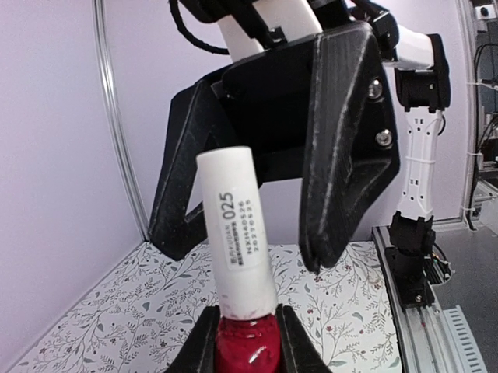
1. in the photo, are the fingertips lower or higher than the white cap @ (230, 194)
lower
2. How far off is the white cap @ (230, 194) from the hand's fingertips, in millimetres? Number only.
58
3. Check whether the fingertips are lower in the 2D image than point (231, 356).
no
